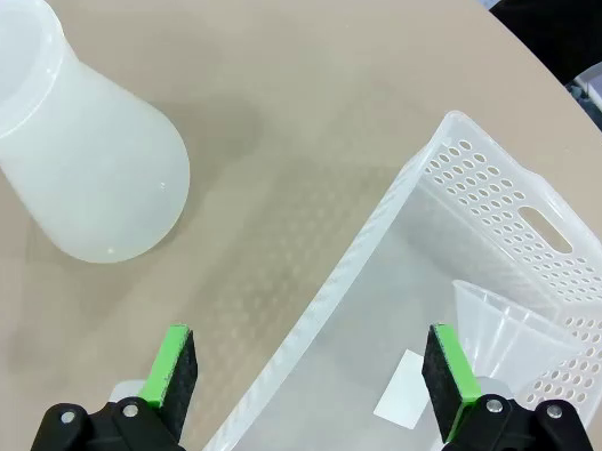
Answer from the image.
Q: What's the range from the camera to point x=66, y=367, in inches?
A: 9.1 in
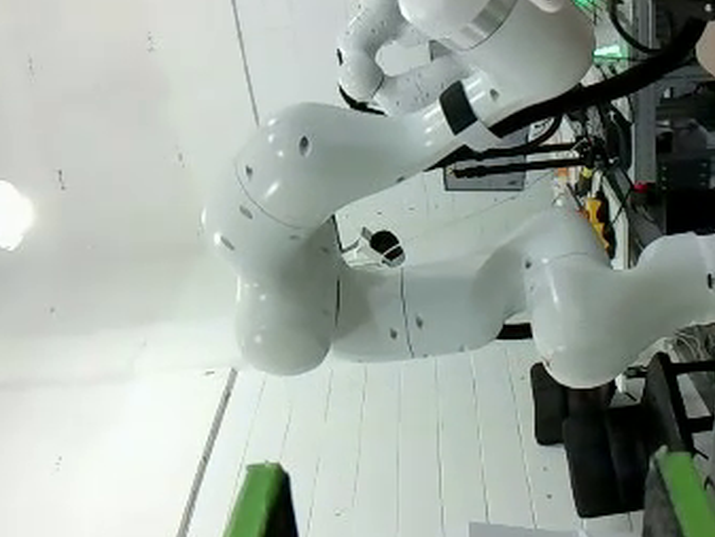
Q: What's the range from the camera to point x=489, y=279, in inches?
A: 33.2 in
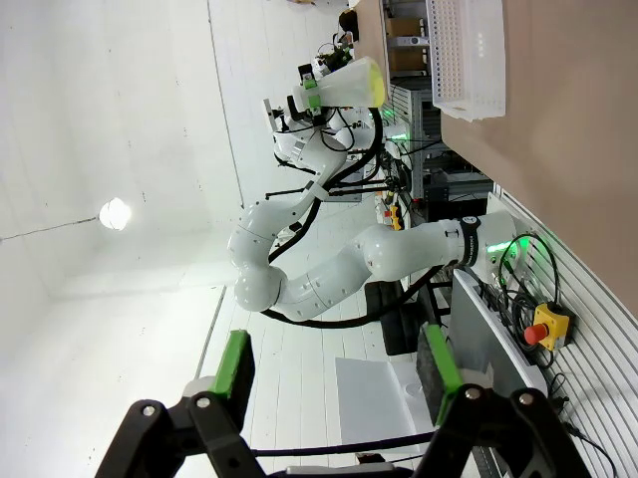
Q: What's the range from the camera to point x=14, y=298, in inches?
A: 108.6 in
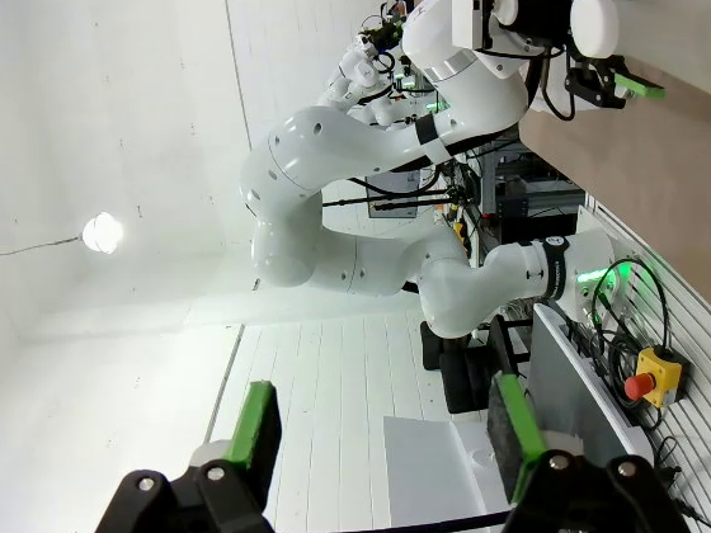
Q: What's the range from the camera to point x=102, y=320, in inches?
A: 137.8 in
